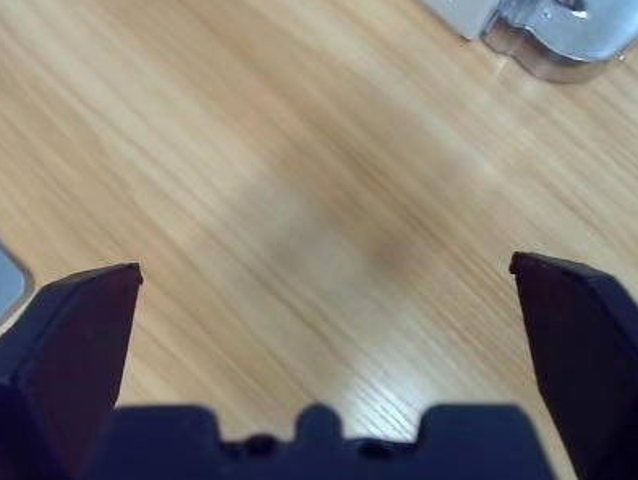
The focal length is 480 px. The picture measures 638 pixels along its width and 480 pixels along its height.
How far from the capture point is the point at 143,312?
26.6 centimetres

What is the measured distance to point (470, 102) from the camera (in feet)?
0.935

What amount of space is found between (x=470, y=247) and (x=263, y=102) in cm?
14.4

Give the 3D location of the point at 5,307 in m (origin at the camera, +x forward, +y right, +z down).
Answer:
(0.260, -0.172, 0.037)

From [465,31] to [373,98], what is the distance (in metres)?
0.062

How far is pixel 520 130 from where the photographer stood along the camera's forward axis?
28.1 centimetres

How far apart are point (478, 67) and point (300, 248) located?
0.480 feet

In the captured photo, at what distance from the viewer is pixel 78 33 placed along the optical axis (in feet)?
0.977

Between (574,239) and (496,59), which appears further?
(496,59)

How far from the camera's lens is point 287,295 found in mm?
267

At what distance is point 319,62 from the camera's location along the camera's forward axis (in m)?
0.292

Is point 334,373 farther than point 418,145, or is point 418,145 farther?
point 418,145

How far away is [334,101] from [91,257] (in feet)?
0.540

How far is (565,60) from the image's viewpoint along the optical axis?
0.265m

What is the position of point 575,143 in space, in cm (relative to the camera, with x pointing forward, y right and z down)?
(27.9, 14.5, -5.4)

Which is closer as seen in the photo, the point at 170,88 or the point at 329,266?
the point at 329,266

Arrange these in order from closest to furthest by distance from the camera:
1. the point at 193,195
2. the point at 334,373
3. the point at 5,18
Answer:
the point at 334,373, the point at 193,195, the point at 5,18

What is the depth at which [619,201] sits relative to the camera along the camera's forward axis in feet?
0.894

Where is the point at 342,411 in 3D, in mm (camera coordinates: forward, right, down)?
(254, 13, 93)

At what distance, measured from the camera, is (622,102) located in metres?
0.283

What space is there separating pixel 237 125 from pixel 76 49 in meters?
0.107

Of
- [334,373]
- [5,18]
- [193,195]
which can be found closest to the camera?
[334,373]

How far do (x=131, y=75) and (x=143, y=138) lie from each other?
3.9cm
